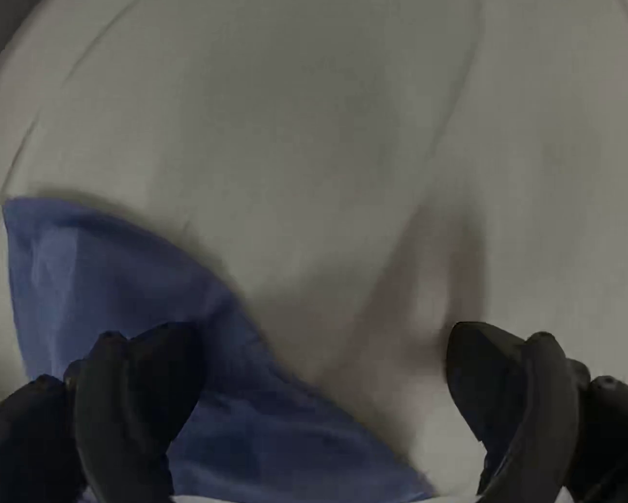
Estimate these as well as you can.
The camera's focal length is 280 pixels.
> need distance pixel (327, 41) to pixel (257, 75)
In centimetres, please. Return JSON.
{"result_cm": 3.7}
> Compute the norm of the vector from pixel (413, 4) to pixel (318, 367). In centimetres, please. Return JSON.
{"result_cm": 18.0}
> what is distance between pixel (457, 127) and pixel (539, 68)
In centimetres, please. Return JSON.
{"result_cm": 7.5}
> Depth to pixel (257, 75), please. In centimetres, please. Return JSON.
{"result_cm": 10.5}
> Please report the distance between the lens and pixel (163, 290). In centimetres, please. Return JSON.
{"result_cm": 10.5}
> distance from camera to pixel (539, 68)? In centimetres, please. Return JSON.
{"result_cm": 8.9}
> Estimate depth: pixel (327, 41). In centimetres, please. Return JSON.
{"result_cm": 10.2}
